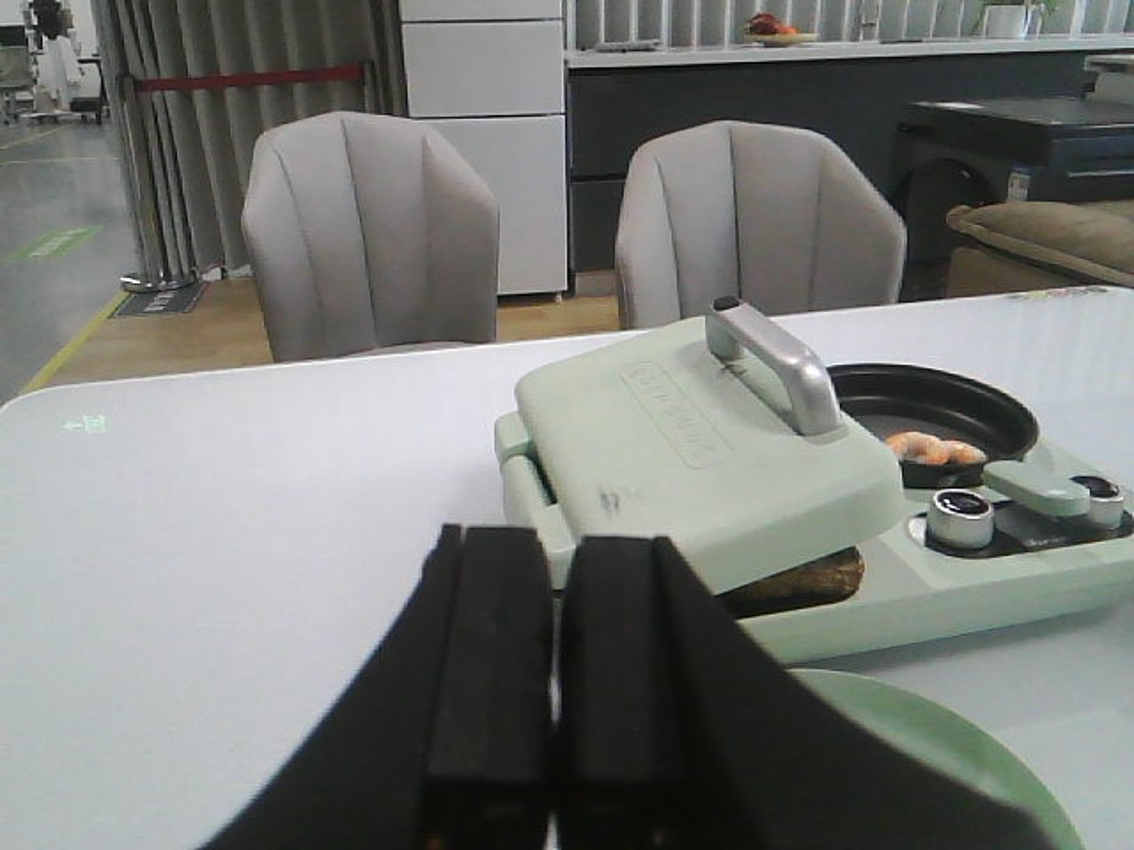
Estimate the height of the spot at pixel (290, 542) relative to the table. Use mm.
0 mm
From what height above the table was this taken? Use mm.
336 mm
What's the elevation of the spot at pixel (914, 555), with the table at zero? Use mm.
60 mm
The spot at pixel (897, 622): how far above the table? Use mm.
42 mm
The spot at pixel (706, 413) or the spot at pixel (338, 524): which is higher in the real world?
the spot at pixel (706, 413)
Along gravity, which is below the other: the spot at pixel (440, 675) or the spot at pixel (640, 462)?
the spot at pixel (640, 462)
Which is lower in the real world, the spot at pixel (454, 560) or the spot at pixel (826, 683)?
the spot at pixel (826, 683)
